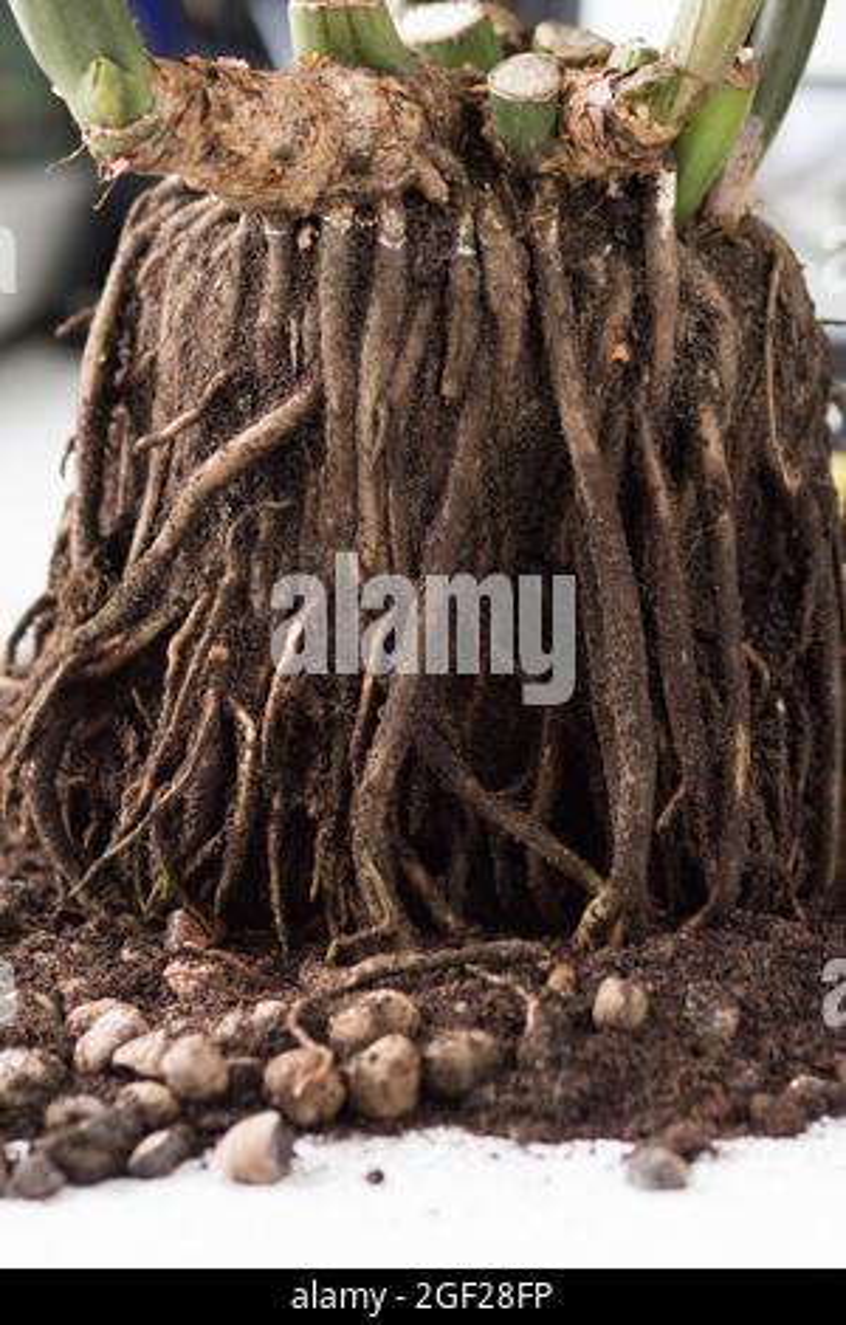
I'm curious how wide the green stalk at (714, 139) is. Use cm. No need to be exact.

1 centimeter or so.

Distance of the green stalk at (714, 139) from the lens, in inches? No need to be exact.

Maybe 26 inches.

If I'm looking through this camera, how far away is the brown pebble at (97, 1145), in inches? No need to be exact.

The depth is 23 inches.

